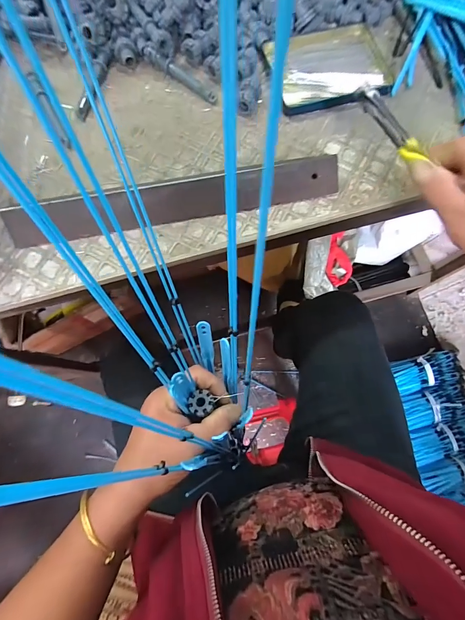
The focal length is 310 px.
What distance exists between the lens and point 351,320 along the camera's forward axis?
47.5 cm

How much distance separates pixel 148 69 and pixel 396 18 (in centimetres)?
30.3

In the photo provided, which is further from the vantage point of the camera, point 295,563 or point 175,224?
point 175,224

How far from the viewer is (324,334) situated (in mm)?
489

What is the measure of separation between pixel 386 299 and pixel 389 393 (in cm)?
73.5

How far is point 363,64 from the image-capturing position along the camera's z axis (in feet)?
1.190

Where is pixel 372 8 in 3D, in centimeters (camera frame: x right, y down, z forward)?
(16.1, -34.7, 35.4)

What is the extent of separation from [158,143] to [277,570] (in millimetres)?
385

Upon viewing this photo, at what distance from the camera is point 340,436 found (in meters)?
0.393

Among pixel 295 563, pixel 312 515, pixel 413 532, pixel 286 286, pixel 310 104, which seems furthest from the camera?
pixel 286 286

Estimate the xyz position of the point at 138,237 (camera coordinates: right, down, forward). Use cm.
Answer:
(-9.1, -7.0, 29.9)

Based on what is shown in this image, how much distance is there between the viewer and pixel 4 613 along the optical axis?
22.5 cm

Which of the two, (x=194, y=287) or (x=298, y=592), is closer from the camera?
(x=298, y=592)

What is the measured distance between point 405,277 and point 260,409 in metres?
0.687

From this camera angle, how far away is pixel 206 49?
34.6 cm

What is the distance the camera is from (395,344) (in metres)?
1.080

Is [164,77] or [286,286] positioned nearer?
[164,77]

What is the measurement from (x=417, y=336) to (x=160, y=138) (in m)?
1.088

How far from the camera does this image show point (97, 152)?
321 mm

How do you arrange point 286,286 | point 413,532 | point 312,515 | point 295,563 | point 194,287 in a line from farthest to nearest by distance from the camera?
point 194,287 → point 286,286 → point 312,515 → point 295,563 → point 413,532

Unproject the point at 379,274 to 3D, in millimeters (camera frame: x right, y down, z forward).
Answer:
(487, -119, 1018)

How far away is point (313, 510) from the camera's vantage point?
255 mm

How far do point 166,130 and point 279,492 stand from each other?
0.387m
